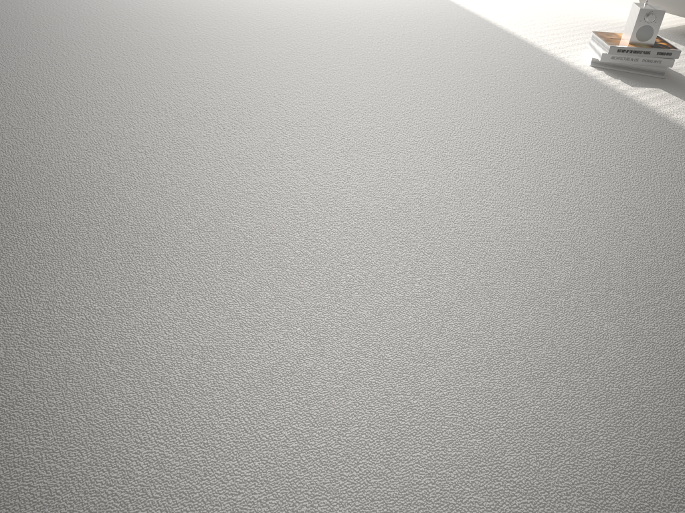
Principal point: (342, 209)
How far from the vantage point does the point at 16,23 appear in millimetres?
2235

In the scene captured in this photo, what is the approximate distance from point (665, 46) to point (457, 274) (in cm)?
162

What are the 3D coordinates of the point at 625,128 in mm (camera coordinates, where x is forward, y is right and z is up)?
(1765, 844, 241)

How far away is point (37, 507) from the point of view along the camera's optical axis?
700 mm

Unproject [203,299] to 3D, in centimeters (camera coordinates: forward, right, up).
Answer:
(102, -24, -16)

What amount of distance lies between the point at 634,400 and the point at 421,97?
1.19 metres

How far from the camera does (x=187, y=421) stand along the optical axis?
0.81 m

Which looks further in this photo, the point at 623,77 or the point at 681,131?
the point at 623,77

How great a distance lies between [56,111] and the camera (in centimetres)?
161

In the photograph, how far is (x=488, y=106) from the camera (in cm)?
184

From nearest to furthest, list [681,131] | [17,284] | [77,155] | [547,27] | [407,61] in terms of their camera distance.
[17,284] < [77,155] < [681,131] < [407,61] < [547,27]

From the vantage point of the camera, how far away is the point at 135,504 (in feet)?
2.33

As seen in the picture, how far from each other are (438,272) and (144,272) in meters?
0.54

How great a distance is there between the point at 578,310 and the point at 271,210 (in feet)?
2.09

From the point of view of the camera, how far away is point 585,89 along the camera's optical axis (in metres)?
2.03

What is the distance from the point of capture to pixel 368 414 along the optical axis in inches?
33.1

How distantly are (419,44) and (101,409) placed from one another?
74.5 inches

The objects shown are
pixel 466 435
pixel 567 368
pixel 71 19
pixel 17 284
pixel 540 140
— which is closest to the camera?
pixel 466 435

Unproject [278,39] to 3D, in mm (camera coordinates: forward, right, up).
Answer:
(2272, -246, 652)

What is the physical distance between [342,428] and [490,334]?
32 cm

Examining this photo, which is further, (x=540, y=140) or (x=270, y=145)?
(x=540, y=140)

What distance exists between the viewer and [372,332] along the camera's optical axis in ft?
3.21

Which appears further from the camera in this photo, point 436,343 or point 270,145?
point 270,145
